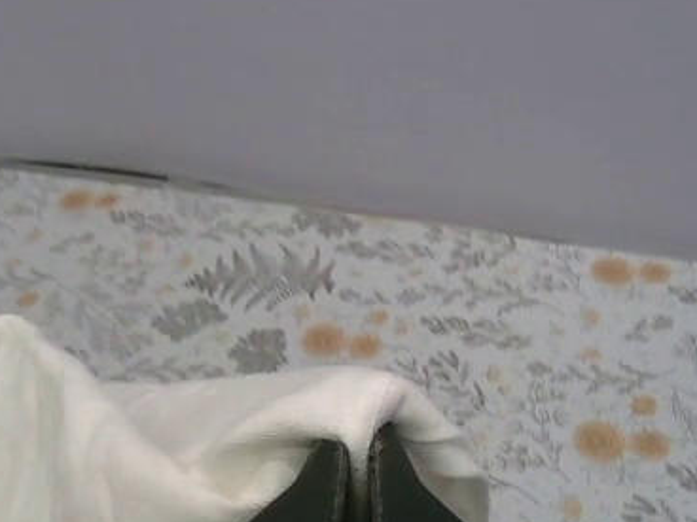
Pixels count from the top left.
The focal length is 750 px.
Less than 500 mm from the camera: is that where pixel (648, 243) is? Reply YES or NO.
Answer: NO
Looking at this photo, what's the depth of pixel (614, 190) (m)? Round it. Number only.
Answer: 0.73
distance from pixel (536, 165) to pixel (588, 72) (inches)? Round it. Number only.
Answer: 4
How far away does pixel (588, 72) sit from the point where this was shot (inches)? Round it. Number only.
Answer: 26
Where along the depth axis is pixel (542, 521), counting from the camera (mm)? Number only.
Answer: 541
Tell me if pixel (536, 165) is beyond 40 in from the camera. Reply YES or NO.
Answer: NO
